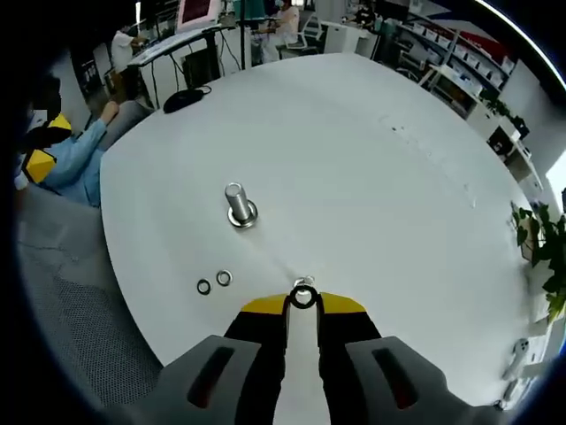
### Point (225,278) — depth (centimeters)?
Roughly 19.4 cm from the viewpoint.

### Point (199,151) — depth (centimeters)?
Roughly 28.0 cm from the viewpoint.

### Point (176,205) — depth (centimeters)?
Roughly 22.9 cm from the viewpoint.

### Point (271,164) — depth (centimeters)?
Roughly 27.5 cm from the viewpoint.

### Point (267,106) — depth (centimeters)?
Roughly 35.4 cm from the viewpoint.

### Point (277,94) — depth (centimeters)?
Roughly 38.4 cm from the viewpoint.

